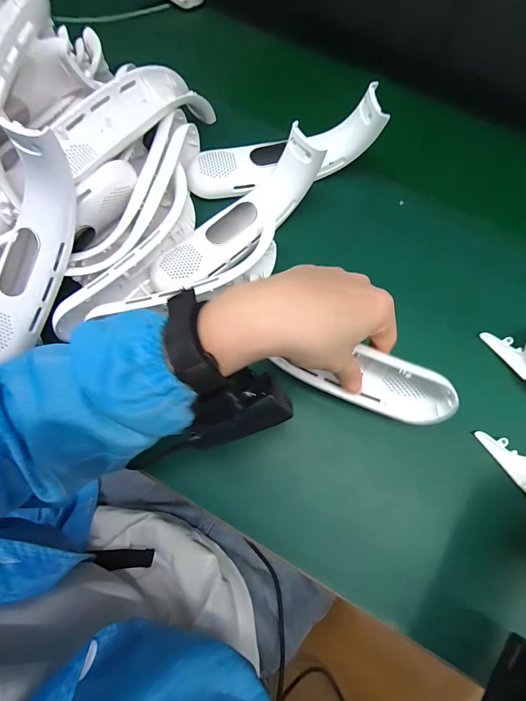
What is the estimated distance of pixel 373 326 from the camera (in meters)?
0.215

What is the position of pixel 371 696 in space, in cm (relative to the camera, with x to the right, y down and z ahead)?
(14.5, 46.9, 40.8)

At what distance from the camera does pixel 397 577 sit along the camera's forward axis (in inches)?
10.42

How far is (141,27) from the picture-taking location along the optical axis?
1.576 feet

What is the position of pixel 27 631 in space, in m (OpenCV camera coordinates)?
(-0.160, 0.192, 0.210)

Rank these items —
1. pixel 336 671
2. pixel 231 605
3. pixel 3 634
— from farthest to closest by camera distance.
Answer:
pixel 336 671 → pixel 231 605 → pixel 3 634

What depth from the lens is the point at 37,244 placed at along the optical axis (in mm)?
295

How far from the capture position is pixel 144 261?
1.116ft

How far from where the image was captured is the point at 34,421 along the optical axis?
20.6cm

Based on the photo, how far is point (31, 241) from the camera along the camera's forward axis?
294 mm

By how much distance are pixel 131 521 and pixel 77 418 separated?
0.240 meters

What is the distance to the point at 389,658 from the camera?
1.418 feet

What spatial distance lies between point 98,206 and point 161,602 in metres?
0.401

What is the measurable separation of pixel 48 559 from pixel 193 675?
131 mm

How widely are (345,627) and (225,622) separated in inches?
10.31

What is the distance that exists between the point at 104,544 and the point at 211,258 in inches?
13.74

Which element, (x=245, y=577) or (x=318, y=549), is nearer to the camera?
(x=318, y=549)

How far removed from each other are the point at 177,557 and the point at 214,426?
23.9 centimetres

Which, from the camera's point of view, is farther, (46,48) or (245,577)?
(245,577)

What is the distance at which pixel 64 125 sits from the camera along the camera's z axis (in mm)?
325

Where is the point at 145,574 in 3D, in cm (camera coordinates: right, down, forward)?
(-12.7, 24.5, 33.9)

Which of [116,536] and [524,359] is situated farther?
[116,536]

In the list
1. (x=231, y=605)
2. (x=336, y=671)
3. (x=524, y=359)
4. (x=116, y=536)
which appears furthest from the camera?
(x=336, y=671)
